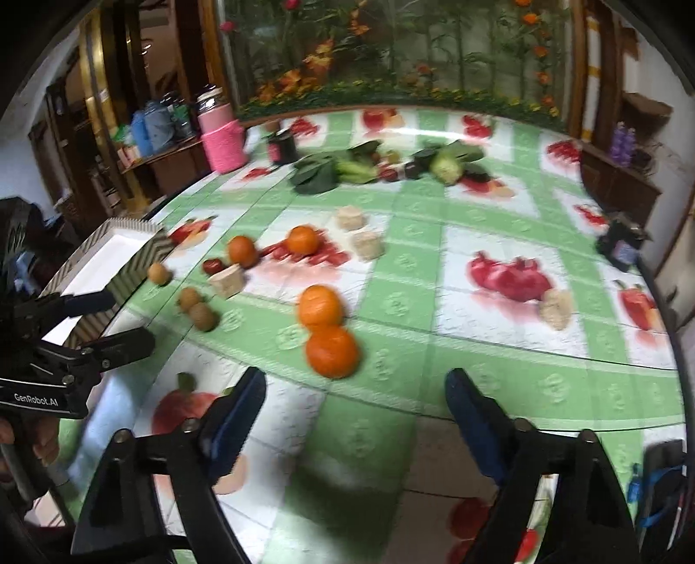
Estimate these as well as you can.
Query: Rejecting the object shown lower in the frame, which of the orange at (331, 349) or the tangerine at (302, 241) would be chosen?
Result: The tangerine.
Query: Reading the photo as a north-up map, which of the orange at (331, 349) or the tangerine at (302, 241) would you reach first when walking in from its northern edge?
Result: The tangerine.
